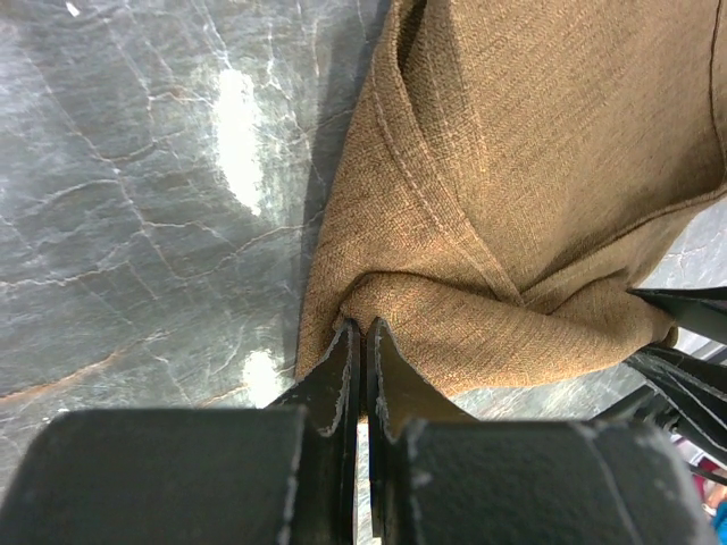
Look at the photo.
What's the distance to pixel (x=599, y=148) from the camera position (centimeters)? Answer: About 19.5 cm.
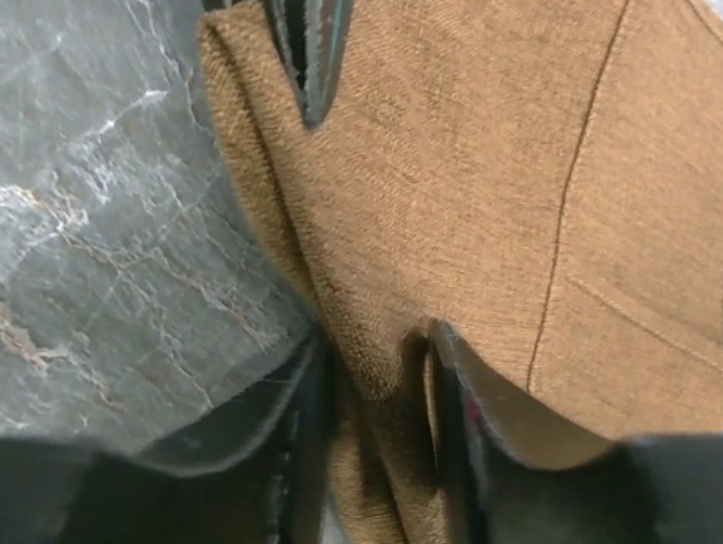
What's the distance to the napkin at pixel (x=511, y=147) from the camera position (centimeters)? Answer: About 18.9 cm.
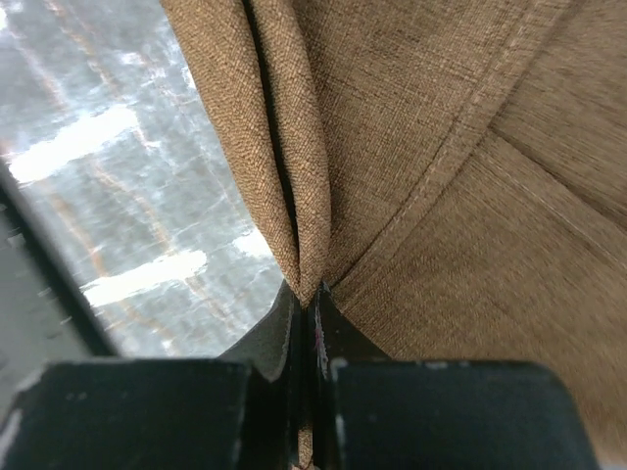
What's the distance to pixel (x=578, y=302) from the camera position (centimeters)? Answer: About 13.1 cm.
